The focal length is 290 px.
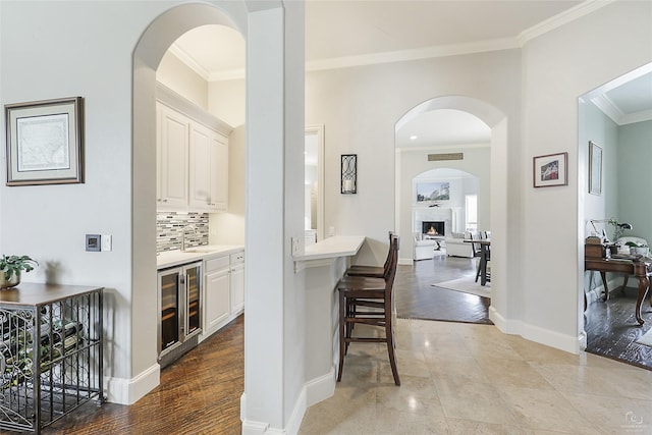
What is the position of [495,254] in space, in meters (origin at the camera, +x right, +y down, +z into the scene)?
(2.02, 0.44, 3.41)

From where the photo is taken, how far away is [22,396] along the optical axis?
77.8 inches

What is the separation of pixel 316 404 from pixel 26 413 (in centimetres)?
179

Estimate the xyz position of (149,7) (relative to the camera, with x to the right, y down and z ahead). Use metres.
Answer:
(-1.22, -1.44, 1.97)

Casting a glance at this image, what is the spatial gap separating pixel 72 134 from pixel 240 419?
2246 millimetres

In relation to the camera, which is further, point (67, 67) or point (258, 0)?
point (67, 67)

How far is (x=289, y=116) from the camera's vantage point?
1.64 m

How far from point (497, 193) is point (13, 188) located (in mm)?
4540

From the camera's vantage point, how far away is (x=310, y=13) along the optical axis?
2.71 meters

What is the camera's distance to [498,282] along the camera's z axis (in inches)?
132

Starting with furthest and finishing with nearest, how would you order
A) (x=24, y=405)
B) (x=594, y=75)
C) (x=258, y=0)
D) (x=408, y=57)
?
(x=408, y=57) > (x=594, y=75) > (x=24, y=405) > (x=258, y=0)

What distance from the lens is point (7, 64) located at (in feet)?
6.95

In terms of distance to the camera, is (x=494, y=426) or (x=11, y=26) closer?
(x=494, y=426)

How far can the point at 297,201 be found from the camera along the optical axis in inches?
70.9

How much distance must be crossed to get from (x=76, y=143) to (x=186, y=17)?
1173mm

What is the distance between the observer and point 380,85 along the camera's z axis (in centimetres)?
345

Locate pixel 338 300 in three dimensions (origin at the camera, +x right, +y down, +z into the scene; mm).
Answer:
(104, 672, 2330)

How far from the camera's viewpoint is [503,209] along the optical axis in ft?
10.7

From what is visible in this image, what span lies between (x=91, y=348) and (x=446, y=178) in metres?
12.8

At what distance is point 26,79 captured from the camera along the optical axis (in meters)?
2.09

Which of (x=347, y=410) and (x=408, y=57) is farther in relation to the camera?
(x=408, y=57)

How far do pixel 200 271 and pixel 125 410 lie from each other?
1.15 metres

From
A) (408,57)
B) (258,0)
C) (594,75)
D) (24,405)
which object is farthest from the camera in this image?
(408,57)
